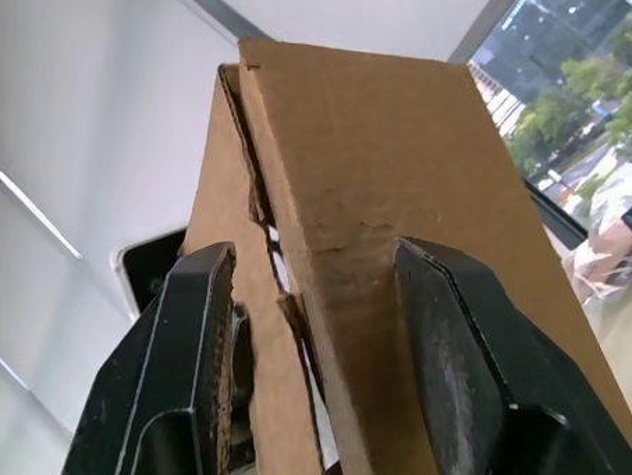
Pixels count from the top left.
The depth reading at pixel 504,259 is 12.1 cm.
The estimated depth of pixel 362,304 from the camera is 9.9 cm.
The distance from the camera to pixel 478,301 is 7.3 cm.
